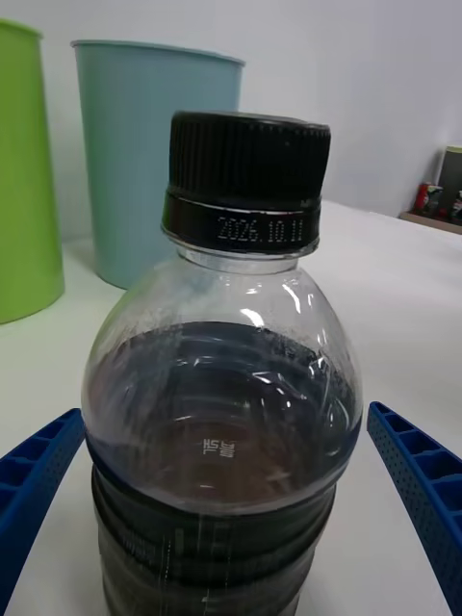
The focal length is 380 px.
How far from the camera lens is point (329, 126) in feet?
2.701

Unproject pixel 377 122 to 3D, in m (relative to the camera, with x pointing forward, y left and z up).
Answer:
(0.954, -0.377, 0.476)

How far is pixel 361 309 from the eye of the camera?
41.4 centimetres

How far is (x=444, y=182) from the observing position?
135.2cm

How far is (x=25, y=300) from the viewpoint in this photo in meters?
0.335

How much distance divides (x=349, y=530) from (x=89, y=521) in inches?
5.12

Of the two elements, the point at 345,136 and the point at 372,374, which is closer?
the point at 372,374

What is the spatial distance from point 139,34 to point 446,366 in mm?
512

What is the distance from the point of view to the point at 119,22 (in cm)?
44.4

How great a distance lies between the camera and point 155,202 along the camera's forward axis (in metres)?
0.359

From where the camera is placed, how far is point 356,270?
51.8cm

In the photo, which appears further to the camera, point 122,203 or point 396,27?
point 396,27

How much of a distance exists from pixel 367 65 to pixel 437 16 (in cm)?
31.2

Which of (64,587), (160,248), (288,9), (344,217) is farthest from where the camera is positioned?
(344,217)

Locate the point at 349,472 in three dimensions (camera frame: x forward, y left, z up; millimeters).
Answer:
(223, -71, -96)

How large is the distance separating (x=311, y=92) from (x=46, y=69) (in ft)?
1.667

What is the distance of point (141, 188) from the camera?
0.352 metres
